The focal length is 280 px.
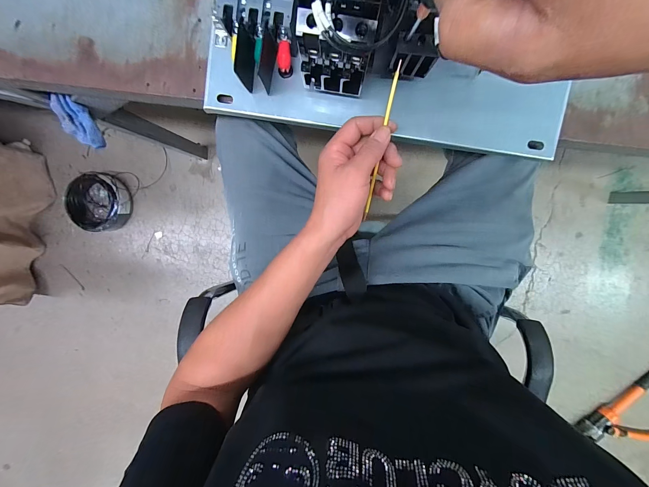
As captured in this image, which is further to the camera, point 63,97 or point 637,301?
point 637,301

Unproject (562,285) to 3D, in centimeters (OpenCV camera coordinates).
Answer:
(83.1, 14.6, 97.5)

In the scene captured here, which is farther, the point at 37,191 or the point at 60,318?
the point at 60,318

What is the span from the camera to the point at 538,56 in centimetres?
10.0

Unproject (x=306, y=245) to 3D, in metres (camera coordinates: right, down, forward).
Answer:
(-0.019, 0.002, 0.302)

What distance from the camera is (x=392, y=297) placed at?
39.3 centimetres

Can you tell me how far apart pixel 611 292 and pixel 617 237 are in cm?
19.4

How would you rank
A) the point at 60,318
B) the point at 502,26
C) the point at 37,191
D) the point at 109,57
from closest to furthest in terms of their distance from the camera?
the point at 502,26 → the point at 109,57 → the point at 37,191 → the point at 60,318

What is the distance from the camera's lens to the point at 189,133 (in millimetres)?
914

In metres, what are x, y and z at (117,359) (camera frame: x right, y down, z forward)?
(-0.824, 0.461, 1.109)

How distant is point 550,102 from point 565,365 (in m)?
1.115

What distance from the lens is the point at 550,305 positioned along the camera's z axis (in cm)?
99.2

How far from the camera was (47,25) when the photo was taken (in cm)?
34.5

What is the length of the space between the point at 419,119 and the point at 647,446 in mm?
1710

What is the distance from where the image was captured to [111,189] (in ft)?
2.972

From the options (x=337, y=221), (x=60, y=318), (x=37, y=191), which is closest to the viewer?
(x=337, y=221)

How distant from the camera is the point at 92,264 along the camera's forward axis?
995 millimetres

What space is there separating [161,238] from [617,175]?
157.6cm

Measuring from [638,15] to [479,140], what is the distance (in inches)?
10.94

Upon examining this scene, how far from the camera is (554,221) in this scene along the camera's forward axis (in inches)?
37.38

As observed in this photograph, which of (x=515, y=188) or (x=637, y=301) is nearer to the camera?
(x=515, y=188)

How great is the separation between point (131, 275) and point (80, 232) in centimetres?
22.6

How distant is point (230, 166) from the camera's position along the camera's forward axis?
1.628 feet
